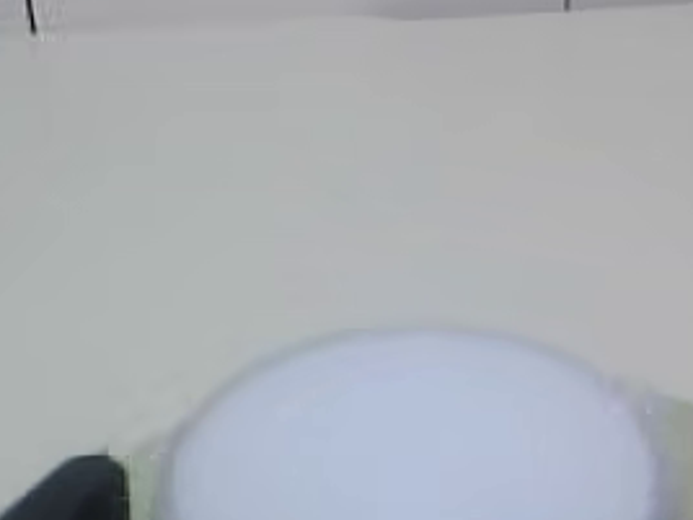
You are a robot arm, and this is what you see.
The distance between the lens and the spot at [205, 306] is 22.1 inches.
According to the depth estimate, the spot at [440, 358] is 4.3 inches from the camera.
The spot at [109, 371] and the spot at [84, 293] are 2.8 inches apart.
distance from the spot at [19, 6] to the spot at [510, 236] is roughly 19.5 inches
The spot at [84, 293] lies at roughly 22.7 inches from the camera.
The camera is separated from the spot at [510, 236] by 23.7 inches.
